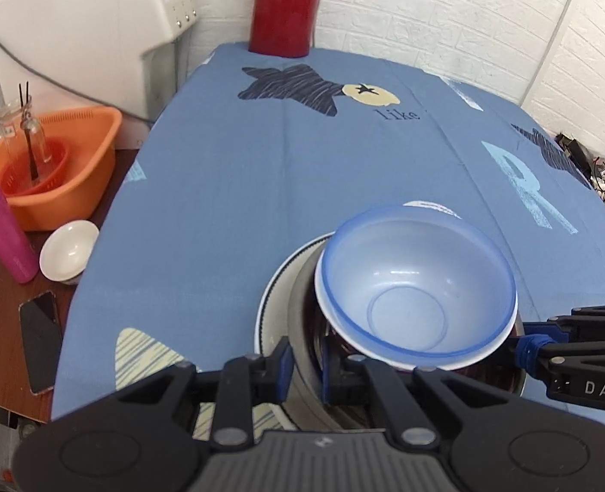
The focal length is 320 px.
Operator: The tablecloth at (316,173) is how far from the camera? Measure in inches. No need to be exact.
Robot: 13 in.
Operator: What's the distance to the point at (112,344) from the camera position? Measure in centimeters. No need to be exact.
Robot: 19 cm.
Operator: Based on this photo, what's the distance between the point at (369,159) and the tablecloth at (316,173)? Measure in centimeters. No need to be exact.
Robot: 8 cm.
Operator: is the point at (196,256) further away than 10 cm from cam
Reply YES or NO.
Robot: YES.
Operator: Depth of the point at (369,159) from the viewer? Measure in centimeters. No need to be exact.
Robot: 38 cm.
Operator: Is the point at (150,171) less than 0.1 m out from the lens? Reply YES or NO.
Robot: NO.
